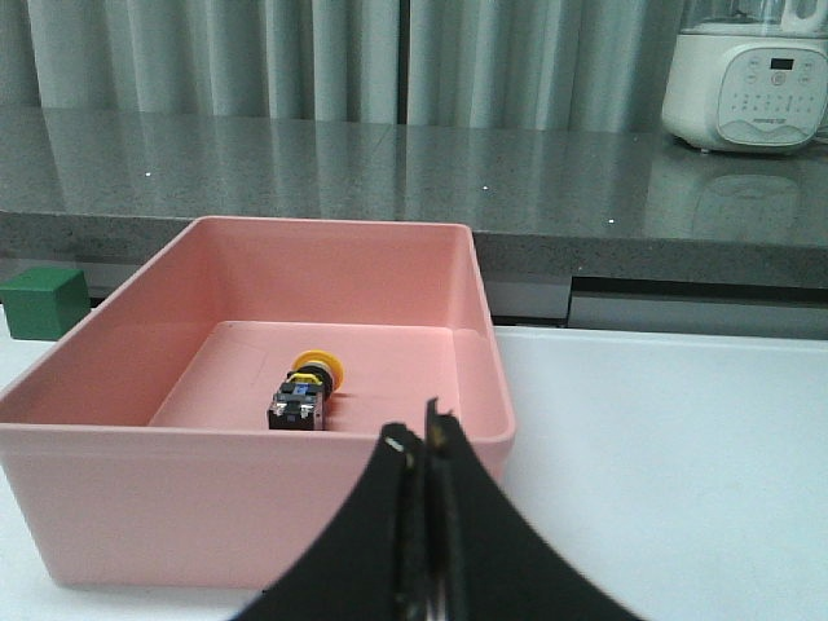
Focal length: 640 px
Should the end effector go left or right so it's aligned with the pink bin seen at [148, 468]? Tell me briefly.

Relative to my fingers, the pink bin seen at [148, 468] is on my left.

How far off is the pink bin seen at [148, 468] from whoever took this picture? Tell me briefly.

Looking through the camera, the pink bin seen at [148, 468] is about 285 millimetres away.

